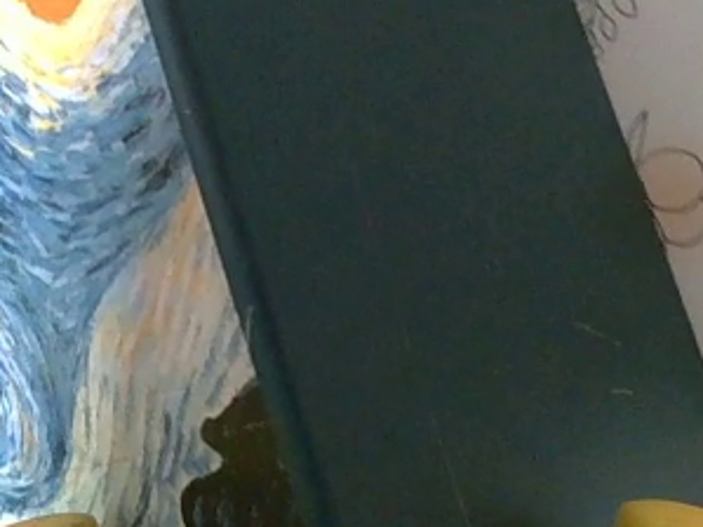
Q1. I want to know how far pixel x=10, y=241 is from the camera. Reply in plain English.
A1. The estimated depth of pixel x=10, y=241 from the camera is 10 centimetres.

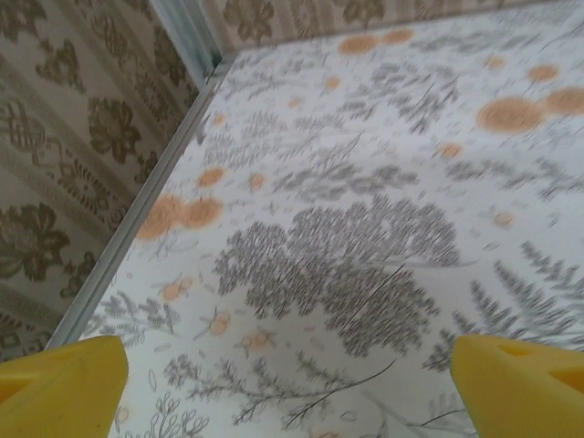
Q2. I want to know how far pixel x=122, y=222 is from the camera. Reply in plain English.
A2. The estimated depth of pixel x=122, y=222 from the camera is 37 centimetres.

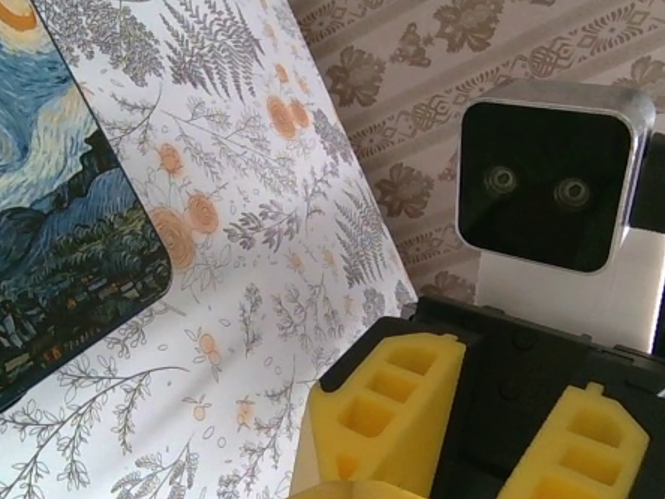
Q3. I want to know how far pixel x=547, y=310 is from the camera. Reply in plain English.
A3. The estimated depth of pixel x=547, y=310 from the camera is 17 centimetres.

